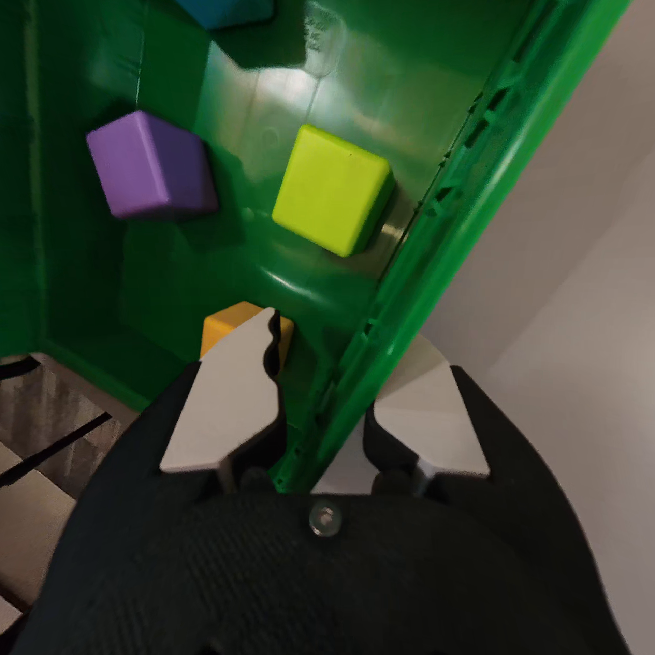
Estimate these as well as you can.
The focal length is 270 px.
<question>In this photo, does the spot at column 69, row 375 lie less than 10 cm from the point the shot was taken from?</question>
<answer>no</answer>
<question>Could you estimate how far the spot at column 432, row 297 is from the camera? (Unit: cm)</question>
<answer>Approximately 6.9 cm.</answer>
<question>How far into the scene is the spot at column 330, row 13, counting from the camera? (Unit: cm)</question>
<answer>Depth: 12.9 cm.</answer>
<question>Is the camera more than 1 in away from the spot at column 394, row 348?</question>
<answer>yes</answer>
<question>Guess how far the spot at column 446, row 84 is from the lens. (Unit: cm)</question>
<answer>Maybe 12.4 cm.</answer>
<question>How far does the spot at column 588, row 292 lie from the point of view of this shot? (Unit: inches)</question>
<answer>About 5.5 in.</answer>
